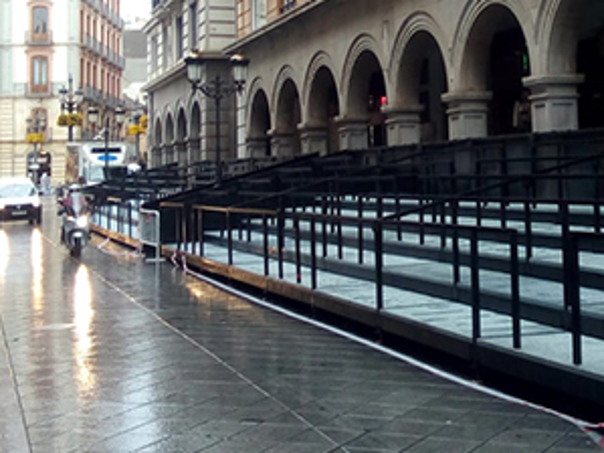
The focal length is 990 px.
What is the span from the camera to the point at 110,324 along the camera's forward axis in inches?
467

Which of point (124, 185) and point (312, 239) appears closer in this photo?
point (312, 239)

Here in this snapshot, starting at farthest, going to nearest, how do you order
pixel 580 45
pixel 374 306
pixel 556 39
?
pixel 580 45 → pixel 556 39 → pixel 374 306

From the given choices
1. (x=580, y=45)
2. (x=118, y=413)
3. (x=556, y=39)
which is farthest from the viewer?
(x=580, y=45)

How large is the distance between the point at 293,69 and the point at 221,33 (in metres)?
11.3

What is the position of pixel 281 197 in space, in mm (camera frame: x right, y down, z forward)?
(-269, -412, 13820)

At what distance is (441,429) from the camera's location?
6460 millimetres

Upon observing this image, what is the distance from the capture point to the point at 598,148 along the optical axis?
49.9 feet

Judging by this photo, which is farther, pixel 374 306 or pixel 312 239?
pixel 312 239

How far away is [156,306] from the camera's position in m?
13.4

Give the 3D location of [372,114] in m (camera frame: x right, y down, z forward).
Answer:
(2.44, -3.89, 34.10)

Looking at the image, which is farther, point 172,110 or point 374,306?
point 172,110

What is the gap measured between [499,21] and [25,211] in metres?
22.9

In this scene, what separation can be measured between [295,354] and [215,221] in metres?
8.35

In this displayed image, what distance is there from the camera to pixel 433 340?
28.1ft

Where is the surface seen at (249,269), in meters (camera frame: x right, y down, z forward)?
(-0.73, 0.61, 14.42)

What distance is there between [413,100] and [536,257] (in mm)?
16446

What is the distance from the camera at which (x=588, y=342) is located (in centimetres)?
703

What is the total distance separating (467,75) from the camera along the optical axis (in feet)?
68.7

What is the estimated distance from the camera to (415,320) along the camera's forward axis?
903cm

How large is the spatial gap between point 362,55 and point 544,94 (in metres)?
9.97

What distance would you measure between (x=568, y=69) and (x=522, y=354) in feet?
37.6

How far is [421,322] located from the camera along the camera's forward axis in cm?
890
